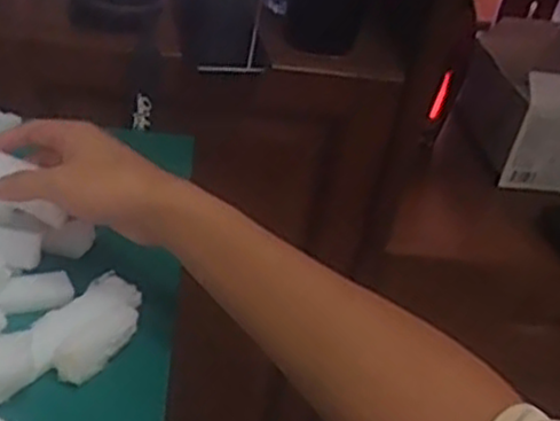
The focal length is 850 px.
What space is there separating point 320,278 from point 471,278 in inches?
22.27

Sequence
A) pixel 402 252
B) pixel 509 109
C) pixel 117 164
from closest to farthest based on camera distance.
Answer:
pixel 117 164, pixel 402 252, pixel 509 109

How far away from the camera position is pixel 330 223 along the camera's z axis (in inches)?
37.95

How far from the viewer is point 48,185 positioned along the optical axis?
0.542 meters

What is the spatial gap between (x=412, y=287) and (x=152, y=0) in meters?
0.464

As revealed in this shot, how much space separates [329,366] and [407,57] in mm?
496

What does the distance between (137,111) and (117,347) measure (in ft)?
1.054

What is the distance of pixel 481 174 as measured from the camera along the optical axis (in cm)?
114.4

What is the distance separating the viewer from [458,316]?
3.496 ft

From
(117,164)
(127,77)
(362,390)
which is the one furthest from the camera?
(127,77)

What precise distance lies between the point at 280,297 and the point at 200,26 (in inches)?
17.85

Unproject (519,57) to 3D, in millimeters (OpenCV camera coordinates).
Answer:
(352, -225, 1299)

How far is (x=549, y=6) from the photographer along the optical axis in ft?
4.703

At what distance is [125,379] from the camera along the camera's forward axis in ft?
1.766

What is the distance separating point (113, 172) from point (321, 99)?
368 mm

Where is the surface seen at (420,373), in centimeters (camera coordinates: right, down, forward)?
(7.3, 8.5, 45.2)

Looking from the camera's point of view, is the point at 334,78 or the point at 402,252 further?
the point at 402,252

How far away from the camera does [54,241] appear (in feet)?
1.983

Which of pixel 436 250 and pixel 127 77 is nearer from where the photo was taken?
pixel 127 77

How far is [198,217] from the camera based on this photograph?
501 millimetres

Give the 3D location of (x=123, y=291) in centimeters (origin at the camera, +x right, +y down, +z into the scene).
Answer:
(-10.7, 5.6, 57.8)

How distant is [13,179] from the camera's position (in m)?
0.549

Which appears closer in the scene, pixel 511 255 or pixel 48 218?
pixel 48 218
